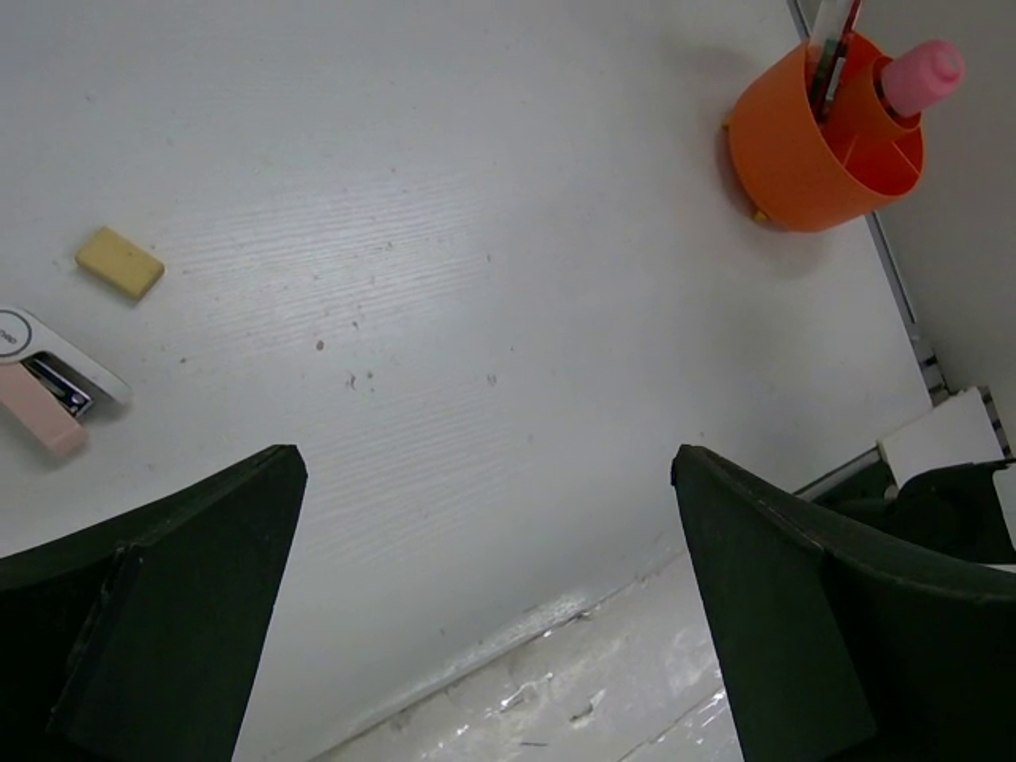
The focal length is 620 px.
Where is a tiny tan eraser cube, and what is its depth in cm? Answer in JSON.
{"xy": [111, 257], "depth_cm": 30.2}
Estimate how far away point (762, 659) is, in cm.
10.1
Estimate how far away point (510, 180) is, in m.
0.433
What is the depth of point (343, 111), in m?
0.385
